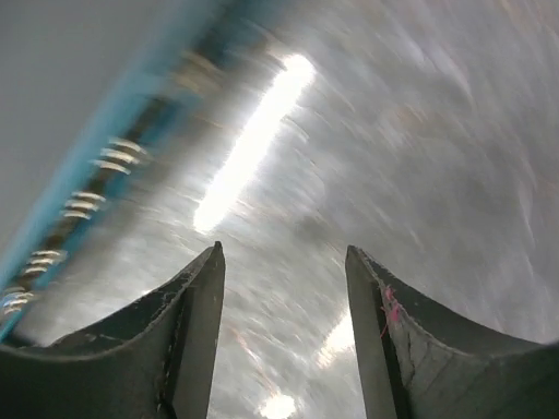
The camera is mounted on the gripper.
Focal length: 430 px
The photo places the point at 35,203 at a depth of 169 mm.
The depth of the point at 8,12 is 156 mm.
From where the picture was taken, the point at 10,180 is about 172 mm away.
Relative to the camera, the point at 93,167 sits at a depth of 165 mm.
